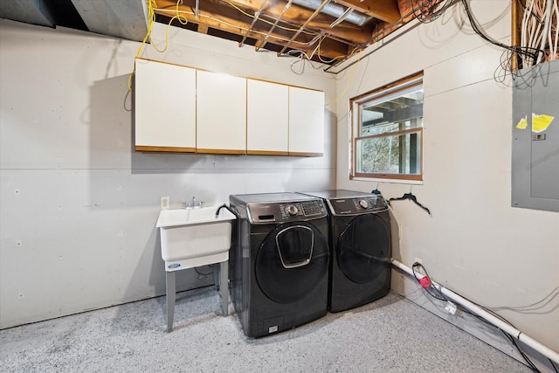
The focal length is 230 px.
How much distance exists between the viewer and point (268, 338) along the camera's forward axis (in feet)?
5.51

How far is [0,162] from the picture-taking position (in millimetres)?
1717

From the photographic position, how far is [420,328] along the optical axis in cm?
177

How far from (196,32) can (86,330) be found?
2755 millimetres

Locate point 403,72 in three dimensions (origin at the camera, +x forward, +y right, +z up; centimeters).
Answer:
(213, 116, 107)

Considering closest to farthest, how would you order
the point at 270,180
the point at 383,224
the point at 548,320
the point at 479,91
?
the point at 548,320, the point at 479,91, the point at 383,224, the point at 270,180

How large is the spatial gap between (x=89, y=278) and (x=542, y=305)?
328 cm

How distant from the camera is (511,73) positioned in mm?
1454

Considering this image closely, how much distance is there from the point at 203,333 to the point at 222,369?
1.26 feet

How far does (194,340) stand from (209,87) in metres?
2.03

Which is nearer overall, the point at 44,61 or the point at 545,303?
the point at 545,303

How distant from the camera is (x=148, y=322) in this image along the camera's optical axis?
1.83 meters

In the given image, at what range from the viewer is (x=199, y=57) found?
2273 millimetres

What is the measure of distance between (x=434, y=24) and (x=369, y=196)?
151cm

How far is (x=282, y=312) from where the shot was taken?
67.3 inches

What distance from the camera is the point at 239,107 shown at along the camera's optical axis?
2.13 metres

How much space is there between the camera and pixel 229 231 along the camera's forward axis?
1845mm

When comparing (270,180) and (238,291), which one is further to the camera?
(270,180)

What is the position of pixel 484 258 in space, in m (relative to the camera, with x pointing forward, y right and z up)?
(1.61, 1.46, -0.51)

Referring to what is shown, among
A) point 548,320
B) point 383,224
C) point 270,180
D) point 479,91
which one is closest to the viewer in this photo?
point 548,320

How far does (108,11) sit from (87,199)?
148 cm

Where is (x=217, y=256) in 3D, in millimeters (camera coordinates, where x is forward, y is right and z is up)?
(1846, -509, -570)
